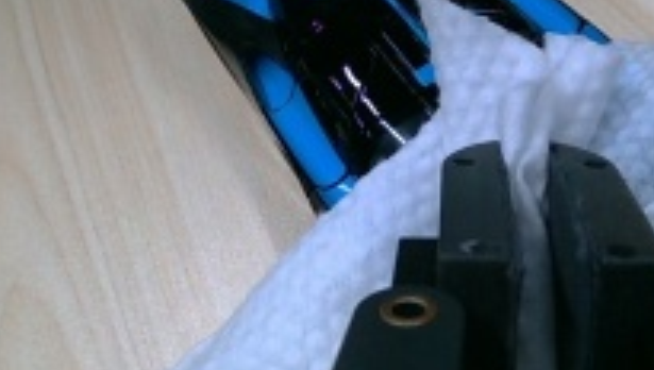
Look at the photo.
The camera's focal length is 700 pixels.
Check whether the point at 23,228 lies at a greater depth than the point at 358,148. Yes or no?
Yes.

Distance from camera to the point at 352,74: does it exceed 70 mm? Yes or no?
Yes.

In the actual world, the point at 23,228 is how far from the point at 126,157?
27 mm.

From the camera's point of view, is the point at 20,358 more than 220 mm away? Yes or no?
No.

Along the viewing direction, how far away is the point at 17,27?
218 mm.

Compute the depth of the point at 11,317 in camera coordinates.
160 mm.

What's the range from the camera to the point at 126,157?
176 mm.

